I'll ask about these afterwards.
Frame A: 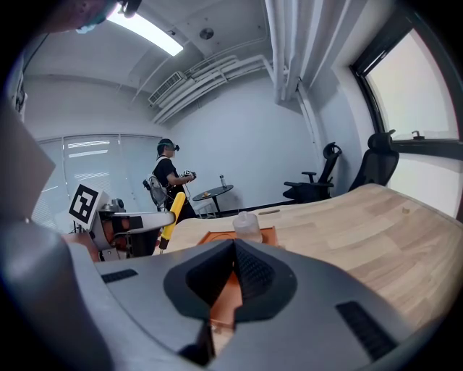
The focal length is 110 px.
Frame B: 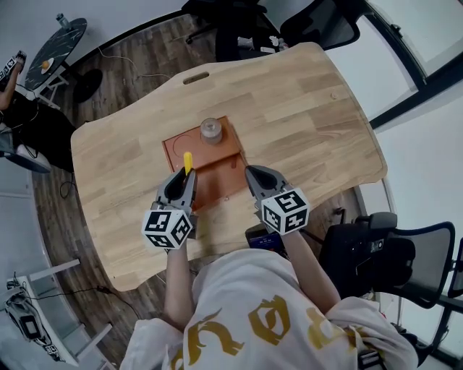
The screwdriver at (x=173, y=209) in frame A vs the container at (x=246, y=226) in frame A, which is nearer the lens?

The screwdriver.

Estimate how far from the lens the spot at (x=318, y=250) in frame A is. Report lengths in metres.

Approx. 0.23 metres.

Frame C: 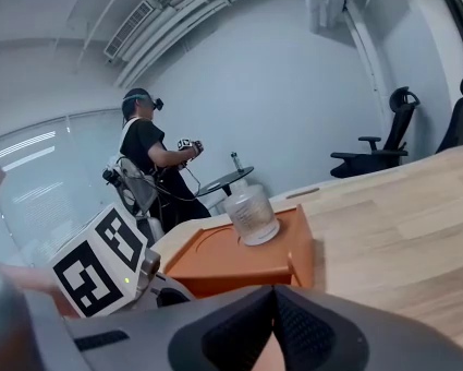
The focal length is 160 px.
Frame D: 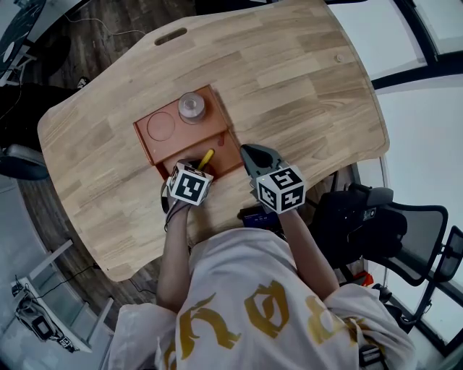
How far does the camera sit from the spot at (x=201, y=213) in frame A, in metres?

Approx. 2.60 metres.

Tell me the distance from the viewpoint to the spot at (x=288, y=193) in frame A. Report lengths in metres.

Approx. 1.43 metres.

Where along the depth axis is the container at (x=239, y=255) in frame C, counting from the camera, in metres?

Approx. 0.23 metres.

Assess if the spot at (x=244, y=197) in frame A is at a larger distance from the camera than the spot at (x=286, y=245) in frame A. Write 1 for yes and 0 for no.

1

